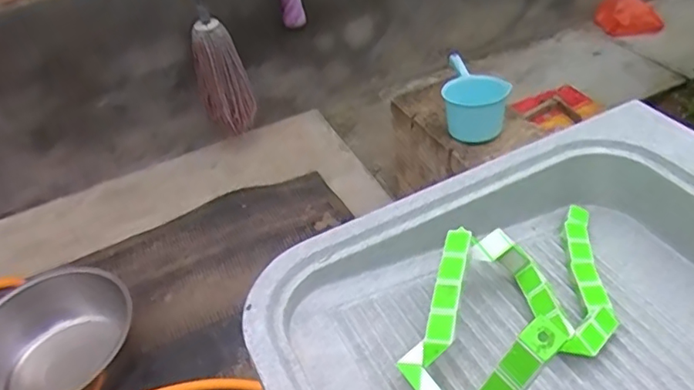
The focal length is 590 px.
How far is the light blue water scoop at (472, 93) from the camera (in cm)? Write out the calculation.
Opposite edges: (457, 53), (458, 141)
Physical size: about 21.7 cm
Size in pixels = sqrt((458 - 457)^2 + (141 - 53)^2) = 88 px
Depth = focal length * physical size / size in pixels = 590 * 21.7 / 88 = 145.5 cm
